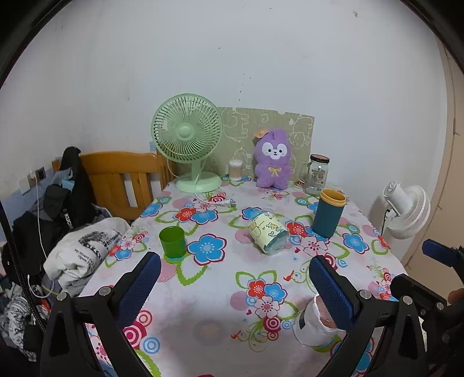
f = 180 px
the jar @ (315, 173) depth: 57.4 cm
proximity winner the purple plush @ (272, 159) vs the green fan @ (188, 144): the green fan
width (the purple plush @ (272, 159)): 13.3 cm
